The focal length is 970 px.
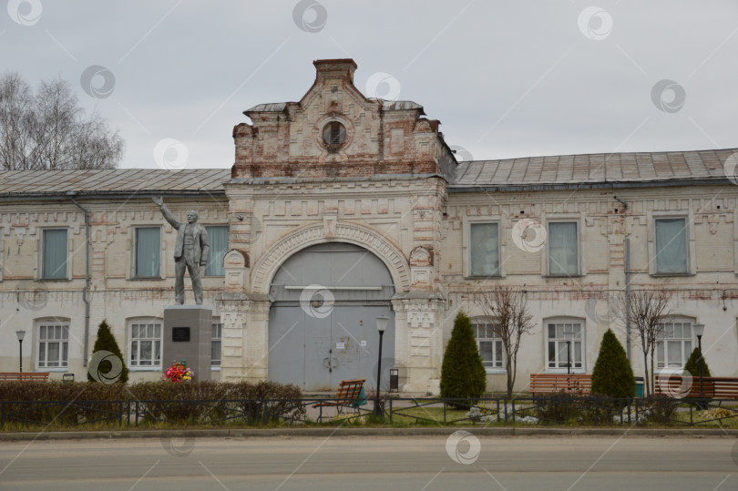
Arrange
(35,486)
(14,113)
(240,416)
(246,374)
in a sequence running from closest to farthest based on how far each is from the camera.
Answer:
(35,486) → (240,416) → (246,374) → (14,113)

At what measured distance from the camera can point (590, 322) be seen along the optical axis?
3145 centimetres

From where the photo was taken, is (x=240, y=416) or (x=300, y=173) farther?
(x=300, y=173)

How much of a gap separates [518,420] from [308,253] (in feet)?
41.9

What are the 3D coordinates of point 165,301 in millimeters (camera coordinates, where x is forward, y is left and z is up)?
(33969, 7152, -1952)

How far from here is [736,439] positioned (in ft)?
62.2

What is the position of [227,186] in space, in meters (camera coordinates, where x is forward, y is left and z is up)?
(31.81, 4.66, 1.95)

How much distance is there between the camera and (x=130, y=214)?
114ft

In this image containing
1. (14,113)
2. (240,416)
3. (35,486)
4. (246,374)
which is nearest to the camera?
(35,486)

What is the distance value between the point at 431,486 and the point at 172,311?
12403 millimetres

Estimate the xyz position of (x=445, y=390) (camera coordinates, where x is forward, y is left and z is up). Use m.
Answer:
(25.22, -1.98, -3.78)

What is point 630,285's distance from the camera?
1232 inches

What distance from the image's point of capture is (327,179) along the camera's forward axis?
103ft

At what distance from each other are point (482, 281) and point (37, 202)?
16.3 m

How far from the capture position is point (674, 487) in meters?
12.2

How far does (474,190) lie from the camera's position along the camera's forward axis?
32438 millimetres

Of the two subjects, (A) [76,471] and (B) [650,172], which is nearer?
(A) [76,471]

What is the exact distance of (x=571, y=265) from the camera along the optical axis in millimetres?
32000

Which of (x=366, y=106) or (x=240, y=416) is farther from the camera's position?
(x=366, y=106)

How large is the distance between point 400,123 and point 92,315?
42.7 ft

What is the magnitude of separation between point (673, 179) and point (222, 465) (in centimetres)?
2096

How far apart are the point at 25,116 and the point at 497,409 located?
36980mm

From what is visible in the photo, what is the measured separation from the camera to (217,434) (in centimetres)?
1923
